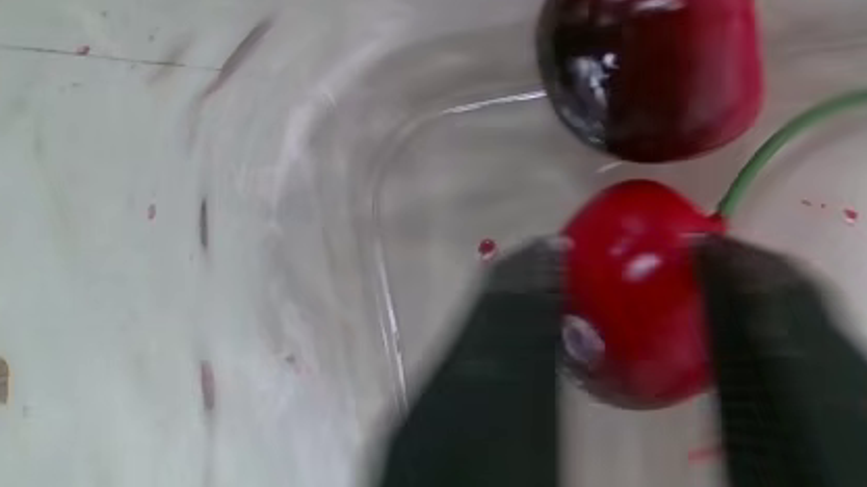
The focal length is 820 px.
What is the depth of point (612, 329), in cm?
10.2
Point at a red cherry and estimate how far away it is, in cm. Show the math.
Location: (649, 63)
Edges: (539, 62), (757, 31)
Size in the image = √((757 − 539)² + (62 − 31)²) = 220 px
Physical size ≈ 2.9 cm
Depth = focal length × physical size ÷ size in the image = 820 × 2.9 ÷ 220 = 10.8 cm
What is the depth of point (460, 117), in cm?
12.5
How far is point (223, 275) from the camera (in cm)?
13.0
